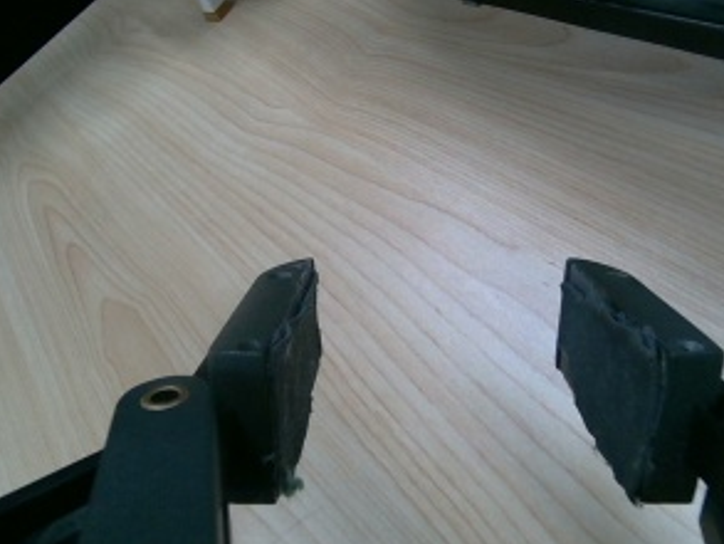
Is distance camera to the surface at (3, 176) smaller than 60 cm? True or false? Answer: true
Is distance camera to the surface at (480, 483) smaller than 8 cm? True or false? Answer: false
Is distance camera to the surface at (460, 382) smaller than 8 cm? True or false? Answer: false
Is distance camera to the surface at (216, 312) smaller than 60 cm? True or false? Answer: true
Is distance camera to the surface at (586, 25) smaller than 10 cm? True or false? Answer: false
Is distance camera to the surface at (87, 394) smaller than 52 cm? True or false? Answer: true
How much distance separates the camera from the surface at (109, 1)? In cm, please. Answer: 46.4 cm
How far do you reckon the surface at (460, 382) is from the surface at (109, 1)? In cm, please. Answer: 46.4 cm
